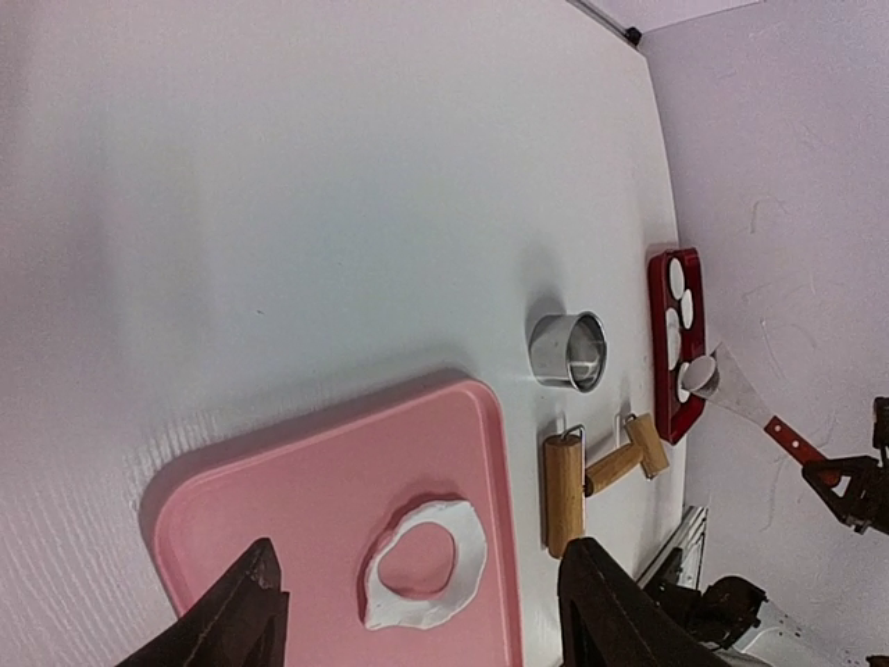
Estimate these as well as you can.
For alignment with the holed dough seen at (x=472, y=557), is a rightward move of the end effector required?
yes

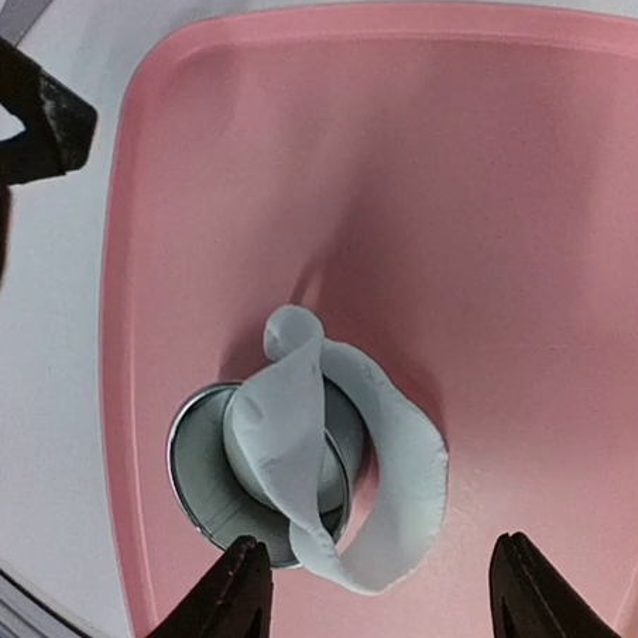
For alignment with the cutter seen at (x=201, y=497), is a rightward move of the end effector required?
no

